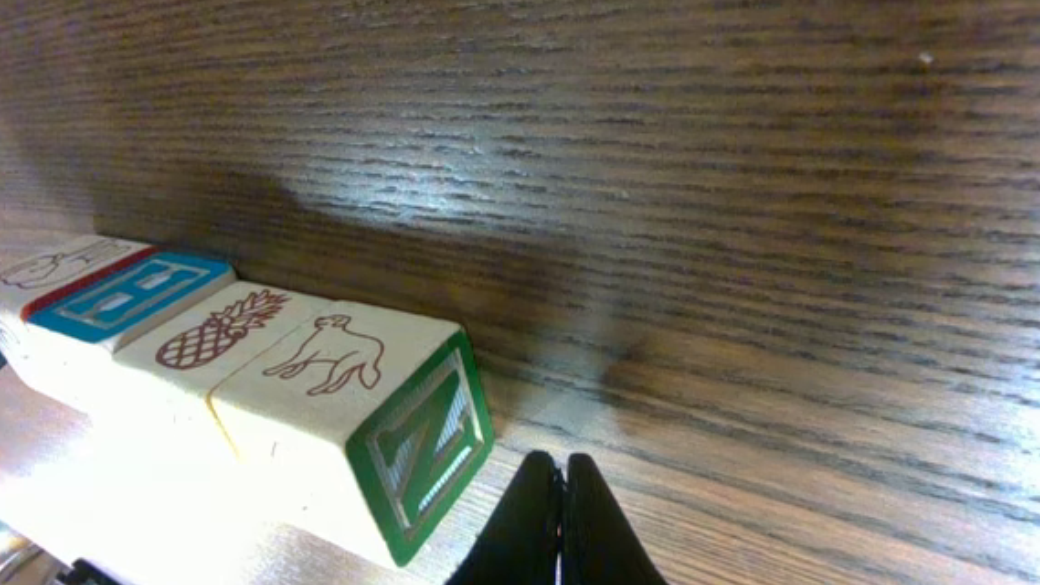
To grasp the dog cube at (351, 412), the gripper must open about 4.0 centimeters.
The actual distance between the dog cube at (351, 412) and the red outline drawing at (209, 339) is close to 4.1 centimeters.
